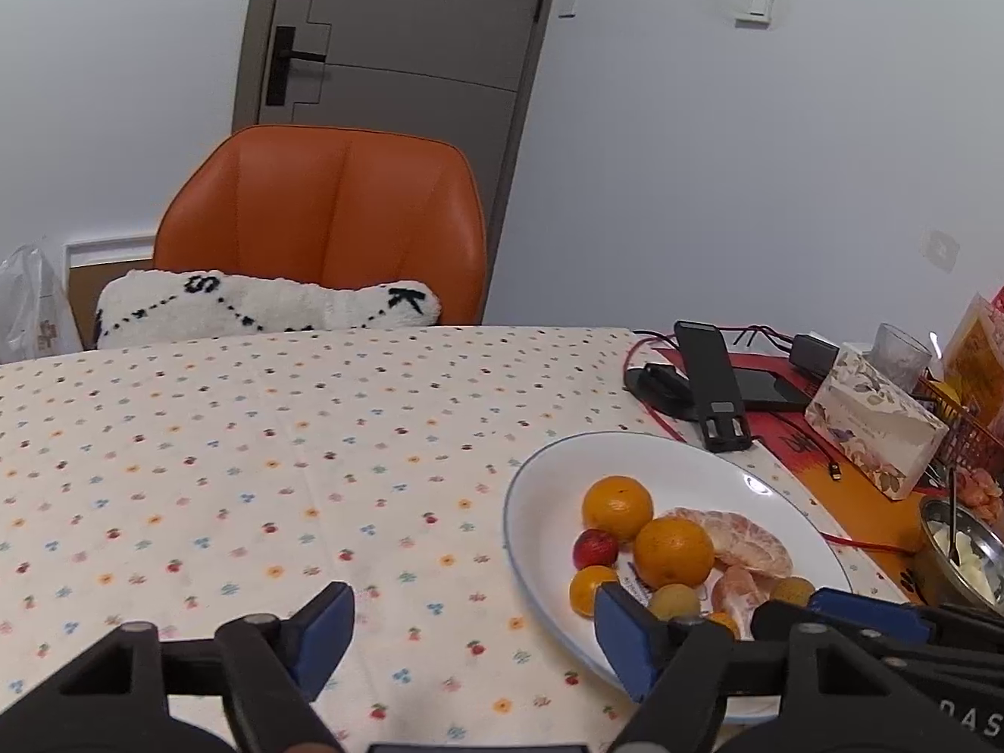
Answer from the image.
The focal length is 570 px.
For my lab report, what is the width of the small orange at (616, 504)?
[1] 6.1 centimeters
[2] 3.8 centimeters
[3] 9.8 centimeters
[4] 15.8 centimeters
[2] 3.8 centimeters
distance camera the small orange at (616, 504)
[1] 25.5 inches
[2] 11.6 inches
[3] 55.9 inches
[2] 11.6 inches
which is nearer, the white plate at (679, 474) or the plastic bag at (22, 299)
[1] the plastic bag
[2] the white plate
[2] the white plate
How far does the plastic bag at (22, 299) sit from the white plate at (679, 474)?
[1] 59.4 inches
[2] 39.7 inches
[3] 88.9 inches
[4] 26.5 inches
[1] 59.4 inches
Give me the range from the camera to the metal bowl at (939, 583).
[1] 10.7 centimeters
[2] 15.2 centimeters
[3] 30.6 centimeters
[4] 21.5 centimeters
[3] 30.6 centimeters
